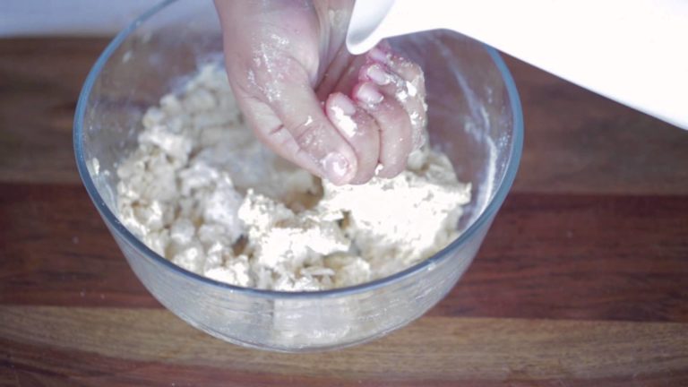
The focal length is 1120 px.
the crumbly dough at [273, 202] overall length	16.0 cm
